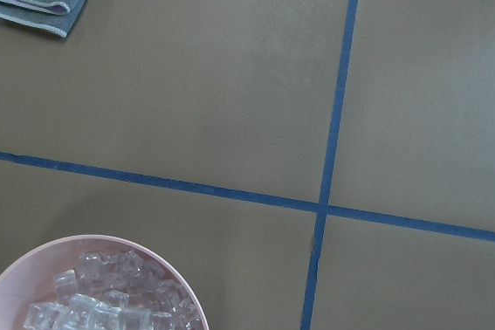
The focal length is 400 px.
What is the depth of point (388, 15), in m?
0.452
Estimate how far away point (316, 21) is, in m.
0.453
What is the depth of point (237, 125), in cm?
44.0
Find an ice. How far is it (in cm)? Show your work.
Location: (65, 285)
Opposite edges: (62, 272), (69, 297)
Span in the image = sqrt((69 - 62)^2 + (297 - 272)^2) = 26 px
Real span: about 2.4 cm
Depth = focal length * real span / span in the image = 400 * 2.4 / 26 = 36.9 cm
